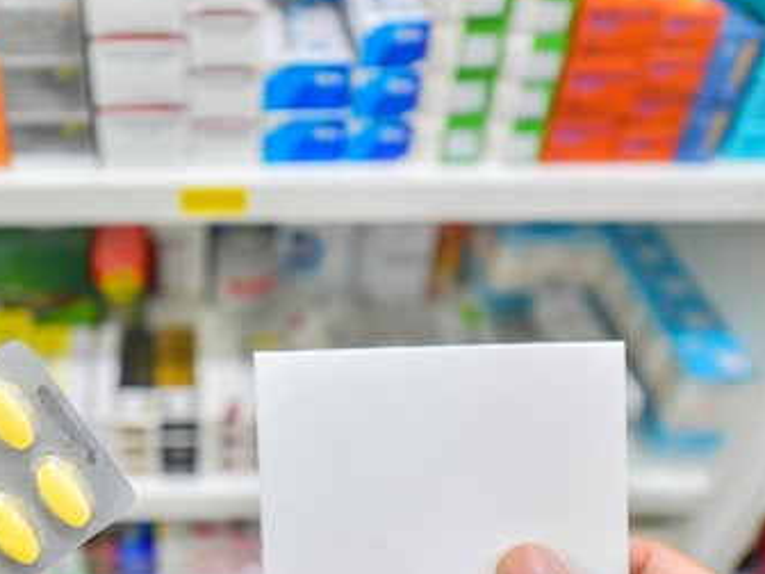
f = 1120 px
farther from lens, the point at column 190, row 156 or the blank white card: point at column 190, row 156
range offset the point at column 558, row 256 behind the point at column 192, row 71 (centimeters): 10
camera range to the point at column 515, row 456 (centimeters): 28
